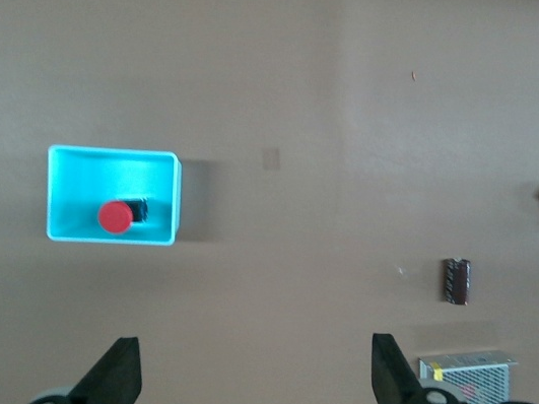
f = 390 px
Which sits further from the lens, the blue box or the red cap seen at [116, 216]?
The blue box is the farther one.
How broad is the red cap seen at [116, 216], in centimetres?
I'd put it at 4.0 cm.
